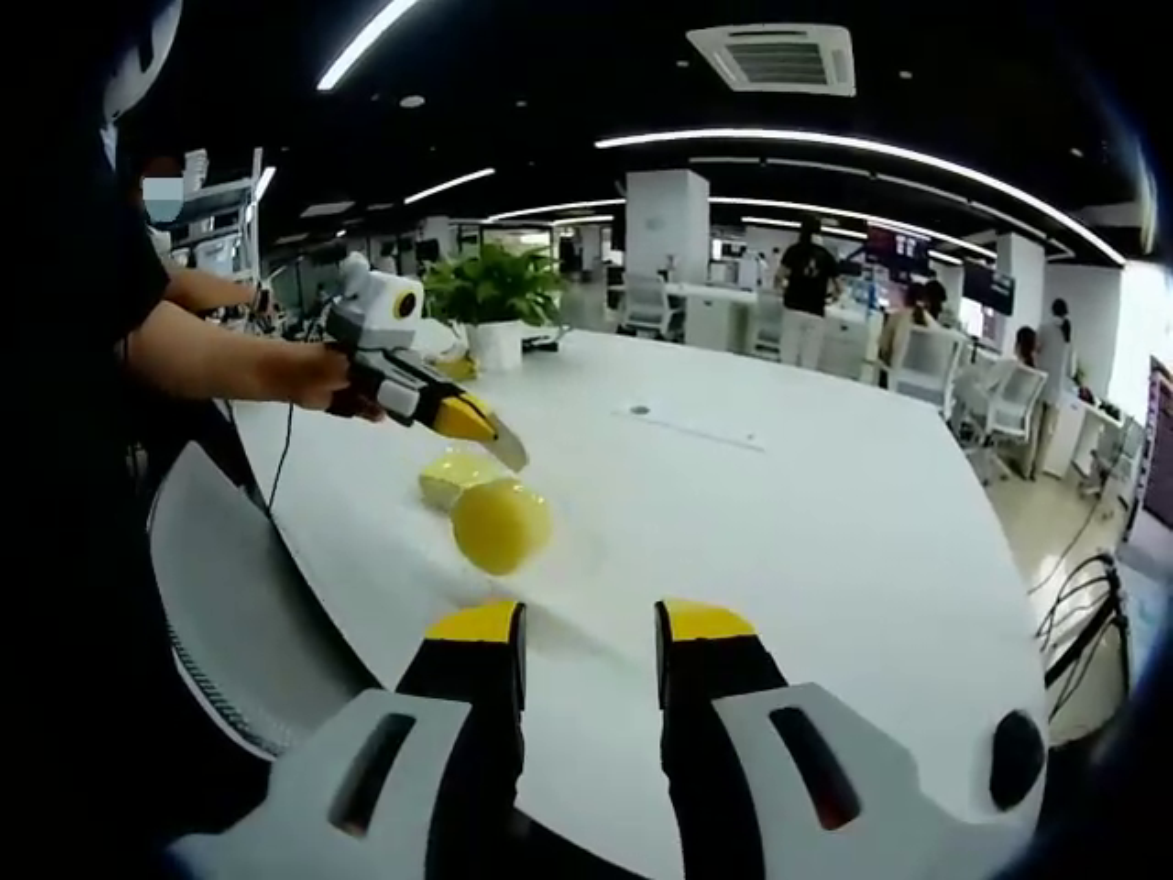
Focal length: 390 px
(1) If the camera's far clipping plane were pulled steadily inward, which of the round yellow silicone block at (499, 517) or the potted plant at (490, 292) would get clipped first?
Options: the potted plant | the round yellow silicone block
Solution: the potted plant
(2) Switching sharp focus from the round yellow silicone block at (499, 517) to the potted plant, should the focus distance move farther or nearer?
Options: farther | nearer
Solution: farther
